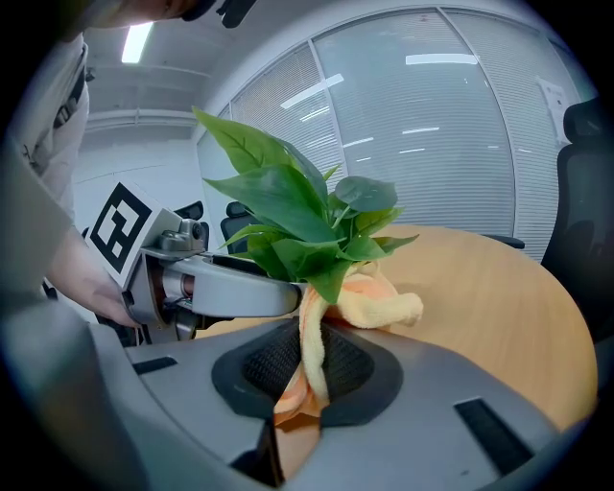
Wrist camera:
**Compared with the surface at (391, 269), is the surface at (205, 146) closer to the camera? Return JSON.**
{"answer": false}

**In the actual world, the surface at (205, 146) is how far from the surface at (391, 269)? In cm, please. A rough figure will do. Return JSON.**
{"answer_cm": 270}

**Between the surface at (289, 301) and the surface at (275, 128), what's closest to the camera? Return JSON.**
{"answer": "surface at (289, 301)"}

**Which is nearer to the camera, would you say: the surface at (392, 171) or the surface at (205, 140)? Return JSON.**
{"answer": "surface at (392, 171)"}

**Say the depth of the surface at (213, 299). In cm, please. A rough figure will do. Return JSON.**
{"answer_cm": 8}

